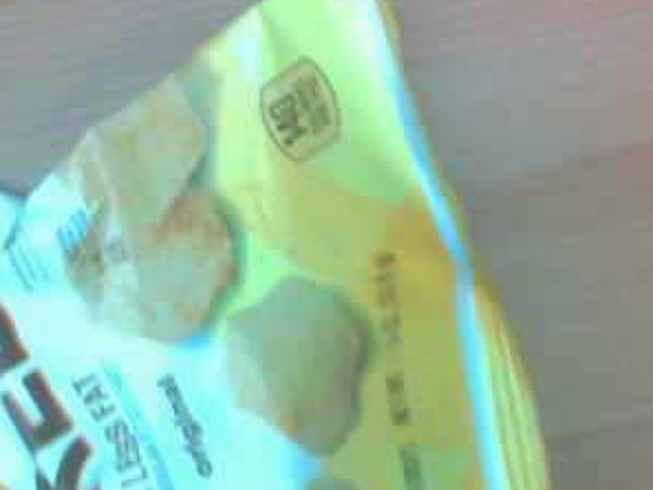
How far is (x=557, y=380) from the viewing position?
0.964 ft

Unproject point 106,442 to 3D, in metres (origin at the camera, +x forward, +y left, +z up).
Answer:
(0.269, 0.045, -0.040)

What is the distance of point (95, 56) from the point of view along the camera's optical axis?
0.288m

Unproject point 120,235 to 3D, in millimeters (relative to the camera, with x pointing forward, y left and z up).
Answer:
(263, 41, 2)

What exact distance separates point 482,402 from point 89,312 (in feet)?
0.285

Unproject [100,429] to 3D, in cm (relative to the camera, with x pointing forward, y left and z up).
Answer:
(26.9, 4.6, -3.8)

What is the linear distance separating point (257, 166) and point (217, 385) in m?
0.046

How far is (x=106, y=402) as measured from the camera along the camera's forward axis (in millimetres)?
269

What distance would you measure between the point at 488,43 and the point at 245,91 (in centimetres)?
6.4

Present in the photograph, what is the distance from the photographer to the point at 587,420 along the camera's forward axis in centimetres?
29.5

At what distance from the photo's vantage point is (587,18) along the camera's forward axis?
29.5cm

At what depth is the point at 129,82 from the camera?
28.8cm

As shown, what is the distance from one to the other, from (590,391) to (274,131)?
3.72 inches

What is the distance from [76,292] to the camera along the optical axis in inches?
10.54

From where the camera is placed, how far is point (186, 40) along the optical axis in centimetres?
28.9

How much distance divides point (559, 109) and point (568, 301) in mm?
41

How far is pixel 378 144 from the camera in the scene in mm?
247
